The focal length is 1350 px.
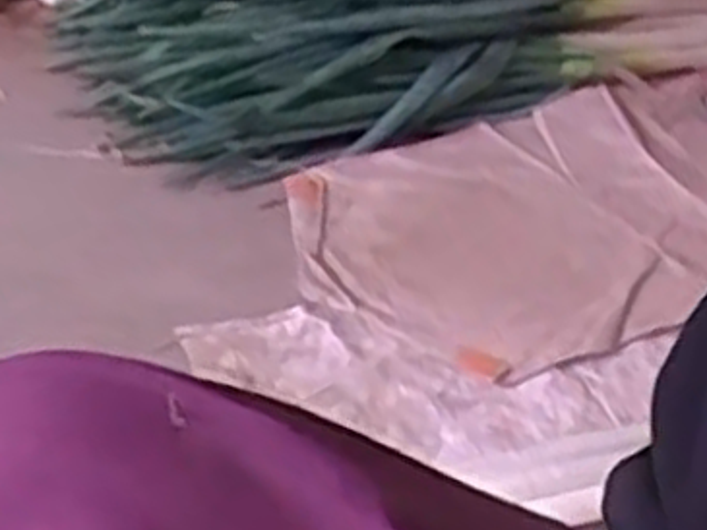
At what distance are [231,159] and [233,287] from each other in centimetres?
18.2

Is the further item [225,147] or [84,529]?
[225,147]

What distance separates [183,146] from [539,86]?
0.48 meters

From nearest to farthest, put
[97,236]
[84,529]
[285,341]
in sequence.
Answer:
[84,529] < [285,341] < [97,236]

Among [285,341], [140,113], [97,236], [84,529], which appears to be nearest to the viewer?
[84,529]

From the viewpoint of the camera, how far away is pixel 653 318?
129.5 centimetres

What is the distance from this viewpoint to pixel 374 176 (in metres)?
1.52

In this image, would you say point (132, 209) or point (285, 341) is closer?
point (285, 341)

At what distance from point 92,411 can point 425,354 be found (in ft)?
2.69

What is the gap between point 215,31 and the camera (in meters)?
1.52

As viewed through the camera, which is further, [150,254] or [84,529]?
[150,254]

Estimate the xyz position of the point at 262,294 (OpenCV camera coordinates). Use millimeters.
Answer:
(-93, 30, 1399)

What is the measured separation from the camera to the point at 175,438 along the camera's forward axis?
446 mm

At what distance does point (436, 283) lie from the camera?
1390 millimetres

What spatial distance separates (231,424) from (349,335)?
2.703ft

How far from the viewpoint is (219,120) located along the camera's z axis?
1.52 m

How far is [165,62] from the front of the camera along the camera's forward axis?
59.95 inches

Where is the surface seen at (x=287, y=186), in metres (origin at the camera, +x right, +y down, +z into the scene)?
(-0.073, -0.087, 1.502)

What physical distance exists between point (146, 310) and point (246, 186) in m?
0.22

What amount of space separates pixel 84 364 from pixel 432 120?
1210 millimetres

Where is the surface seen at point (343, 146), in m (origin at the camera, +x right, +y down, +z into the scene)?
(-0.011, -0.140, 1.585)

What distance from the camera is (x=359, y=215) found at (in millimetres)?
1456

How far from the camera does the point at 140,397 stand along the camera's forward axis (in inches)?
17.86
